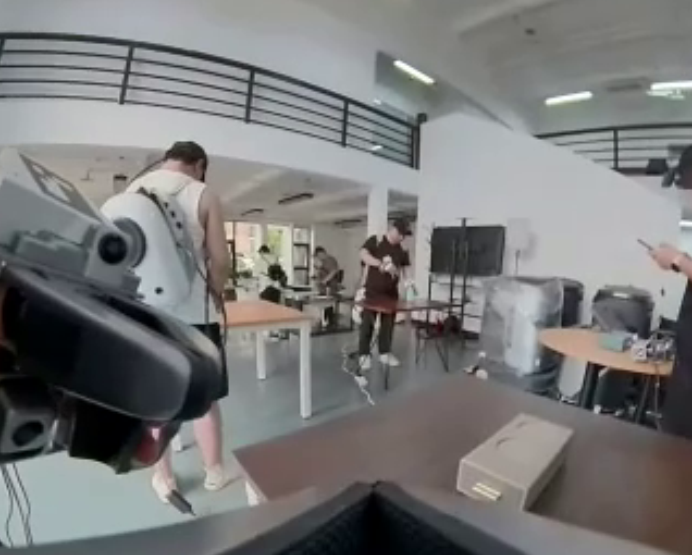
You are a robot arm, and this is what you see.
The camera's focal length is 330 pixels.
(1) Camera distance of the point at (514, 462)?
Solution: Approximately 43 cm.
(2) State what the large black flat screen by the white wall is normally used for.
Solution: It is normally used for displaying videos, images or presentations.
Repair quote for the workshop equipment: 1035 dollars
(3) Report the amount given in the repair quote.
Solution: The repair quote is 1035 dollars.
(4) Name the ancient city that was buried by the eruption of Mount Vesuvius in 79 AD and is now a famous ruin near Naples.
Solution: The city was Pompeii.
(5) What's the distance to the spot at pixel (627, 220) from the camera position?
Solution: Approximately 303 cm.
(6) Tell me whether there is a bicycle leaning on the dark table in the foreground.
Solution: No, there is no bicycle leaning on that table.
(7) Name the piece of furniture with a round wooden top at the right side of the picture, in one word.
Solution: Table
